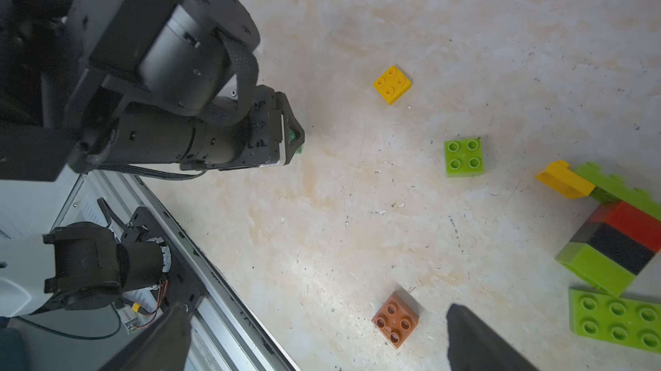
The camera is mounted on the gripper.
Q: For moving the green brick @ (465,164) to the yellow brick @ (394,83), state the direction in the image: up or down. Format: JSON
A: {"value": "up"}
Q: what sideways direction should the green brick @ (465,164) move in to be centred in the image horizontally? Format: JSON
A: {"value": "left"}
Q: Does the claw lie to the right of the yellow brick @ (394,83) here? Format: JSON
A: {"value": false}
